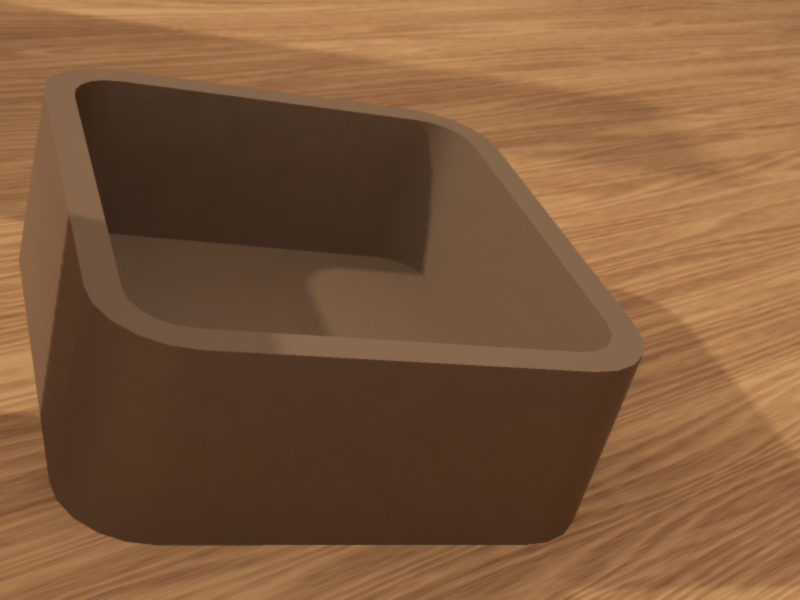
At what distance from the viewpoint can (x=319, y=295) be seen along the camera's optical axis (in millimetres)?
366

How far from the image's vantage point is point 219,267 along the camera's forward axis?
0.364 m

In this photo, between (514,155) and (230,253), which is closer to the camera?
(230,253)

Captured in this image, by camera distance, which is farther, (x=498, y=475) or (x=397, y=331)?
(x=397, y=331)

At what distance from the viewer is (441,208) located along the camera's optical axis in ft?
1.254

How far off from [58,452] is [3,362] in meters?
0.046

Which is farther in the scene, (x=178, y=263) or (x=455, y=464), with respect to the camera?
(x=178, y=263)

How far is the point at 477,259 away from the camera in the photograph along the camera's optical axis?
361mm

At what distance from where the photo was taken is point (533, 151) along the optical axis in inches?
20.01

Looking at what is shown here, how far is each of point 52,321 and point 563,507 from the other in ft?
0.386

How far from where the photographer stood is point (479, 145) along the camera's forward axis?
36.9 cm

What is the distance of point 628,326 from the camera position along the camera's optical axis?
0.300m

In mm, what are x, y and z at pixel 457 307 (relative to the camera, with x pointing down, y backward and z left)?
(2, -371, -16)

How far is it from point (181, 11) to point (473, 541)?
0.311m

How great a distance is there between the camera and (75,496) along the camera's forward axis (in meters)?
0.267

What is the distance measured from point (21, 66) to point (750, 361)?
9.96 inches

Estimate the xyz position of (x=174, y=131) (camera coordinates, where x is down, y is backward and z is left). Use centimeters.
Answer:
(-4.4, -35.4, 5.9)

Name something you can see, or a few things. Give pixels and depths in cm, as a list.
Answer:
- tray (315, 261): 38.2 cm
